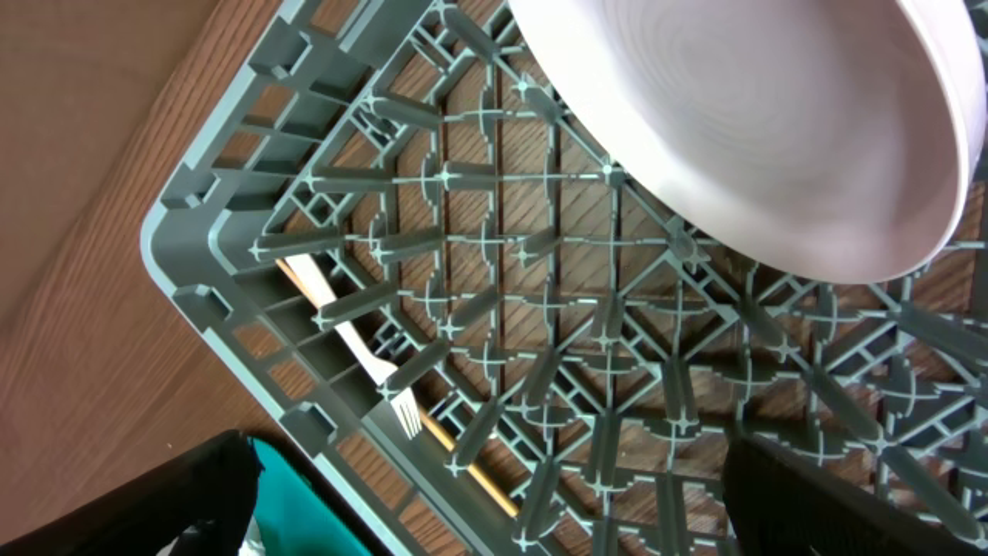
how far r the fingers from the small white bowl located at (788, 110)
165mm

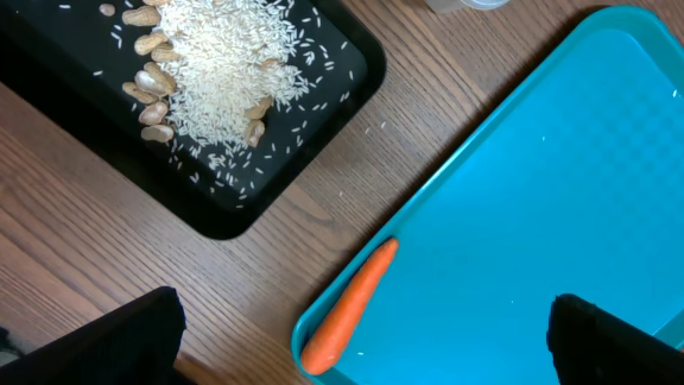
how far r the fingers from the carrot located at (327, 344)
253mm

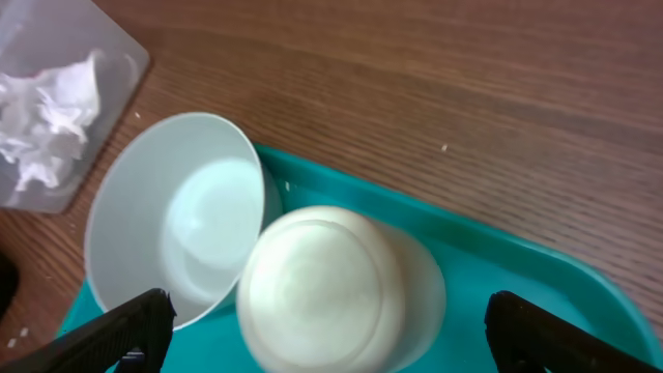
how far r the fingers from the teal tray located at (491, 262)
104mm

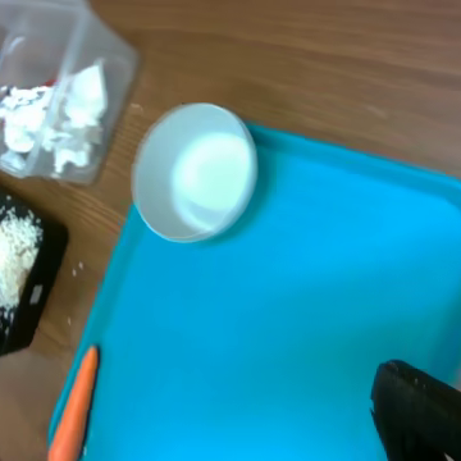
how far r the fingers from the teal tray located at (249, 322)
272mm

